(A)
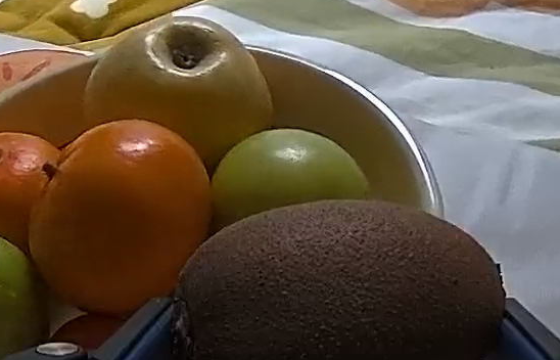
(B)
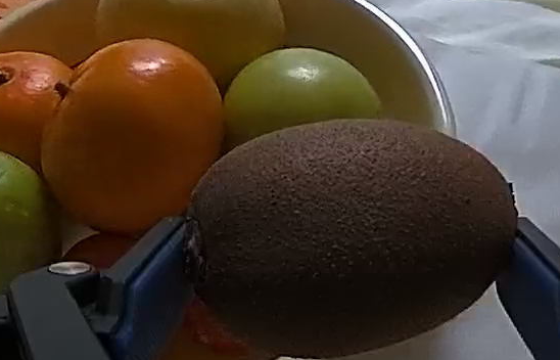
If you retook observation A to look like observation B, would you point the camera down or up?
down
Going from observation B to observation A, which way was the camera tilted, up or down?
up
